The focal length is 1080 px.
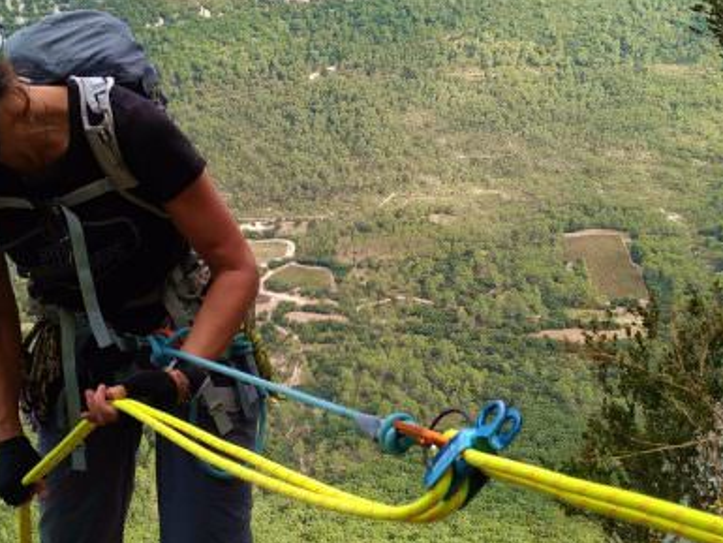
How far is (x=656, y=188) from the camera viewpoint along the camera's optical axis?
253 ft

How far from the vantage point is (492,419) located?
2170 millimetres

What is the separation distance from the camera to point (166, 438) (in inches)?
117

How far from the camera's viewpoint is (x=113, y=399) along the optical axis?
288 centimetres

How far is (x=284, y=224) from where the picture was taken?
73.4 m

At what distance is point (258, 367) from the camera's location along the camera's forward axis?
347 cm

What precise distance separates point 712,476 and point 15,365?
5.21 meters

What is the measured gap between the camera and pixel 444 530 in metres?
30.7

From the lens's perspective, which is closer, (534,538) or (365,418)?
(365,418)

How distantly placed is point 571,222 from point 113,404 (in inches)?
2747

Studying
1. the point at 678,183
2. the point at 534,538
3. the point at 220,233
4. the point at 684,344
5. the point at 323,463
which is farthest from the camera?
the point at 678,183

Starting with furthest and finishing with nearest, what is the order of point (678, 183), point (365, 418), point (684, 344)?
point (678, 183) → point (684, 344) → point (365, 418)

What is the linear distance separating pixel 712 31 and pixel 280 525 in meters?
24.7

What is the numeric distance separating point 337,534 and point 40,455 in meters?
28.7

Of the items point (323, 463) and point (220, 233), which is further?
point (323, 463)

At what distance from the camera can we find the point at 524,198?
76619mm

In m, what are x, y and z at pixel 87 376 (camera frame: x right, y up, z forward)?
(-0.84, -0.32, 3.25)

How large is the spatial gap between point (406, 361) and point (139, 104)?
165ft

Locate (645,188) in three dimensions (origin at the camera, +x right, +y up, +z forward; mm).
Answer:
(19816, 5837, 77068)

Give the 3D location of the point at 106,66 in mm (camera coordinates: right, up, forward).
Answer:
(-743, 596, 3075)

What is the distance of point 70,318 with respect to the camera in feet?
10.6

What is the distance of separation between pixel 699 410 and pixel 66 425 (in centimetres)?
767

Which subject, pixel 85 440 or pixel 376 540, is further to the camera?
pixel 376 540
